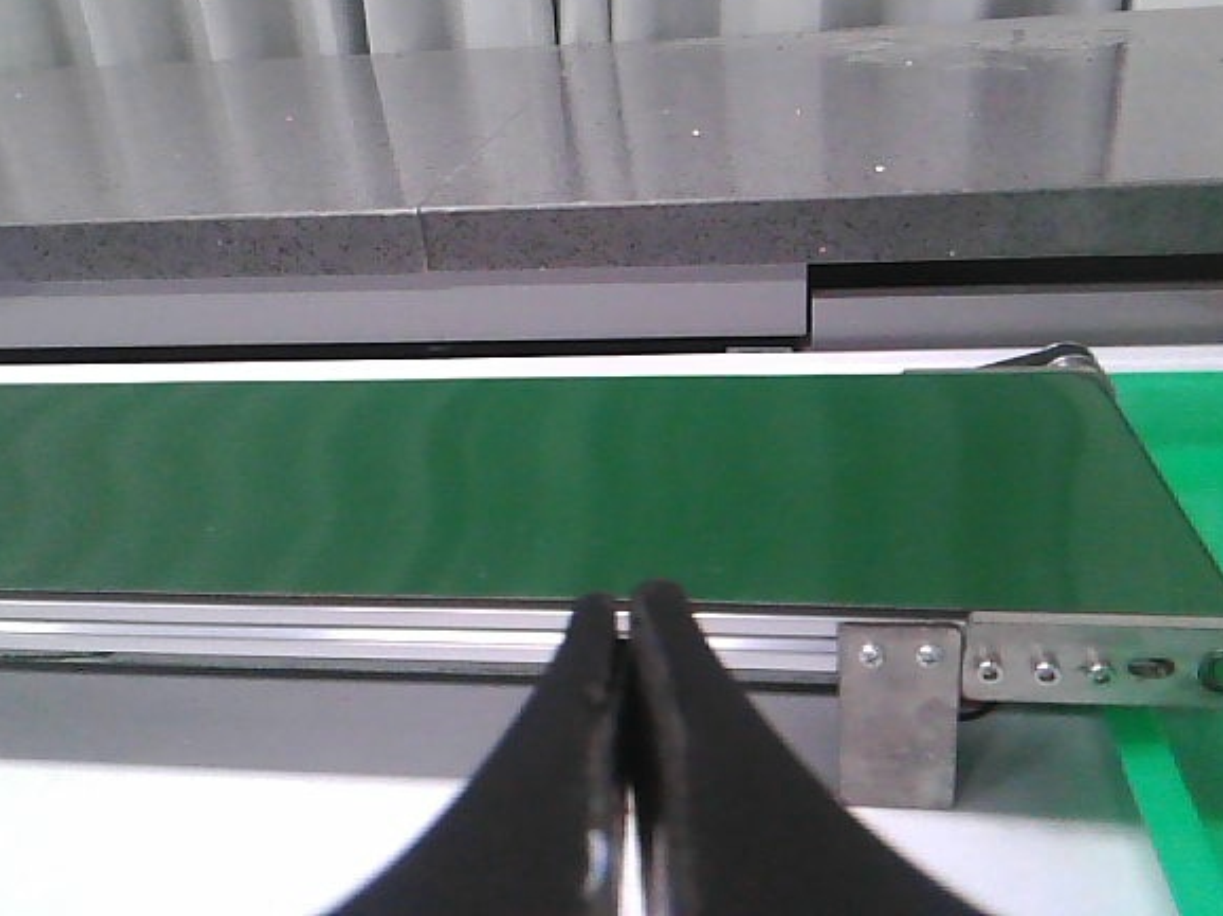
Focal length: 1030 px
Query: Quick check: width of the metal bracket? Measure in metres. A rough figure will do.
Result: 0.03
